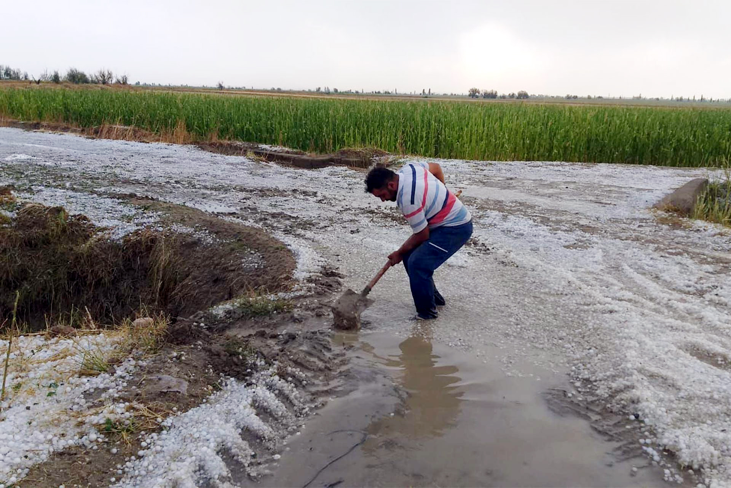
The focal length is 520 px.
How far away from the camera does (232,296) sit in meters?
5.06

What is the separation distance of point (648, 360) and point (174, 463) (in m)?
2.87

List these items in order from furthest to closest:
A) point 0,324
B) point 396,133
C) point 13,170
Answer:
point 396,133
point 13,170
point 0,324

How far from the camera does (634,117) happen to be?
14031mm

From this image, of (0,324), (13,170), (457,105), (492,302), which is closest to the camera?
(492,302)

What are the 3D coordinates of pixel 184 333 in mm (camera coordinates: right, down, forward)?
(-1247, 611, 3600)

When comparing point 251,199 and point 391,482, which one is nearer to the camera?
point 391,482

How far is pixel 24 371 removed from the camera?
120 inches

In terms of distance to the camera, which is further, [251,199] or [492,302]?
[251,199]

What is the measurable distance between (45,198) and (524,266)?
6352 mm

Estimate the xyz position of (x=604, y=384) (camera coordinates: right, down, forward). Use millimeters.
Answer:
(1430, 843, 3139)

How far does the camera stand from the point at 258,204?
24.9 feet

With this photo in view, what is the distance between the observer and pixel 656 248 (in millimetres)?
5668

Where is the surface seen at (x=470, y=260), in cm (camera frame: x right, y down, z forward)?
(108, 17, 537)

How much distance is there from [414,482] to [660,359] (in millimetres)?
1985

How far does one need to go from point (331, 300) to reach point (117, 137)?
12.6m

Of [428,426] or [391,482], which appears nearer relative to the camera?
[391,482]

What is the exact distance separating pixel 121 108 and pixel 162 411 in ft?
52.7

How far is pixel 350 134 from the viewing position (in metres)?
12.8

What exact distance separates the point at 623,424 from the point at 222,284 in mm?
3837

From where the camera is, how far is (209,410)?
281 centimetres

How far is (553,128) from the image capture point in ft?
42.3

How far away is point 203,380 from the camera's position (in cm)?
307
